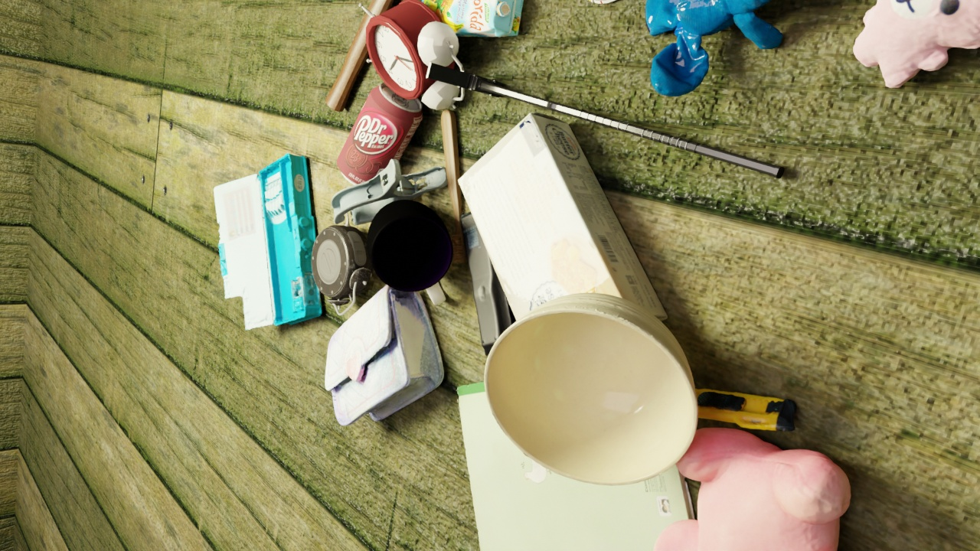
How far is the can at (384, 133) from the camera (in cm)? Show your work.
Edges: (398, 95), (354, 183)
Actual size parallel to the image plane ≈ 11.2 cm
Size in pixels = √((398 - 354)² + (183 - 95)²) = 98 px
Focal length ≈ 700 px
Depth = focal length · actual size / size in pixels = 700 · 11.2 / 98 = 80.0 cm
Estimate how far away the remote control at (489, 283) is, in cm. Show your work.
Edges: (465, 213), (488, 353)
Actual size parallel to the image plane ≈ 14.3 cm
Size in pixels = √((488 - 465)² + (353 - 213)²) = 142 px
Depth = focal length · actual size / size in pixels = 700 · 14.3 / 142 = 70.5 cm
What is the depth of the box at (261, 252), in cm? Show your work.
Edges: (272, 162), (292, 324)
Actual size parallel to the image plane ≈ 23.2 cm
Size in pixels = √((292 - 272)² + (324 - 162)²) = 163 px
Depth = focal length · actual size / size in pixels = 700 · 23.2 / 163 = 99.6 cm
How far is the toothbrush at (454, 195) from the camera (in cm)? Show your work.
Edges: (448, 109), (459, 264)
Actual size parallel to the image plane ≈ 16.5 cm
Size in pixels = √((459 - 448)² + (264 - 109)²) = 155 px
Depth = focal length · actual size / size in pixels = 700 · 16.5 / 155 = 74.5 cm
